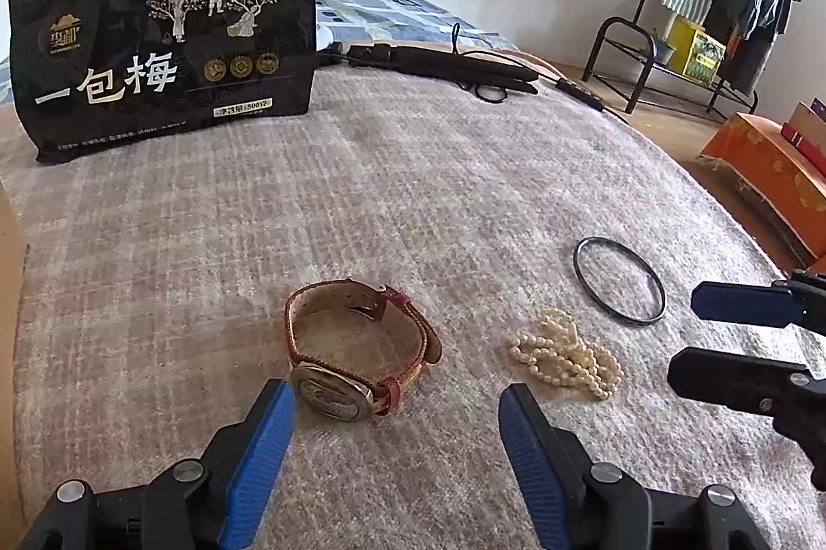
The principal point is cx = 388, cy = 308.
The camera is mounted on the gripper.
**Question:** Compute the position of the wristwatch relative to the camera in millimetres. Axis convention: x right, y up, z backward.
**Answer:** (-20, -39, -146)

